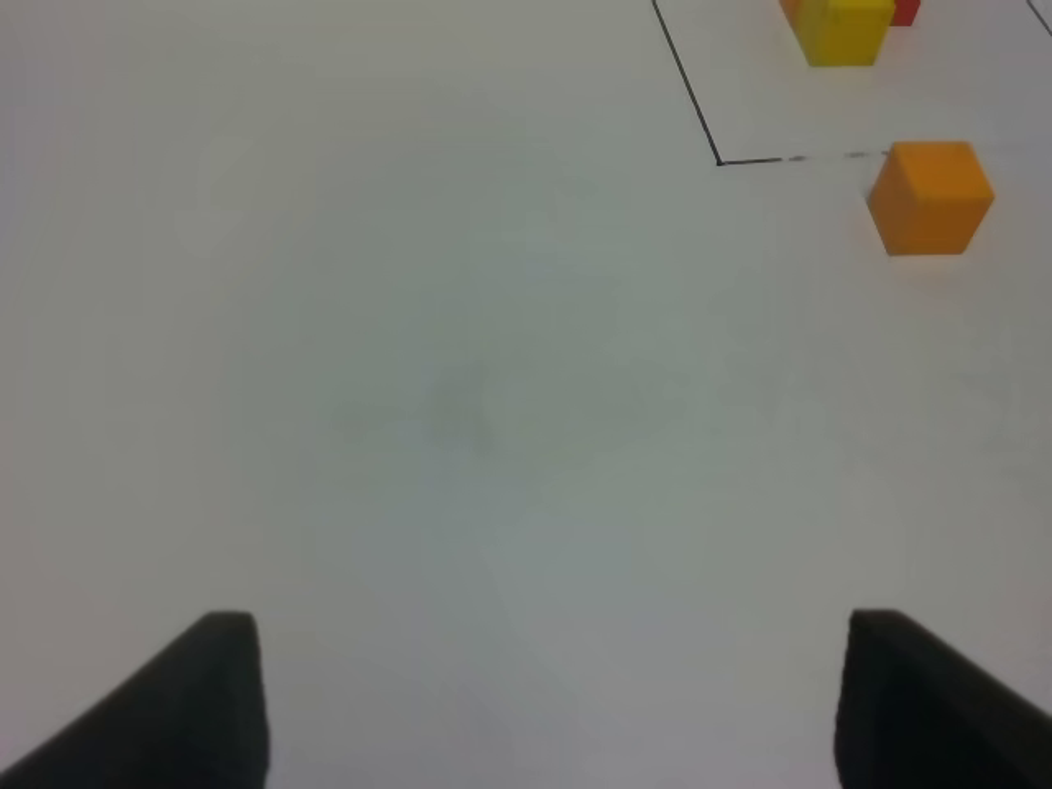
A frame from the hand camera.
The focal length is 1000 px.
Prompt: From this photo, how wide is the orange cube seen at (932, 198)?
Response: I'd say 62 mm.

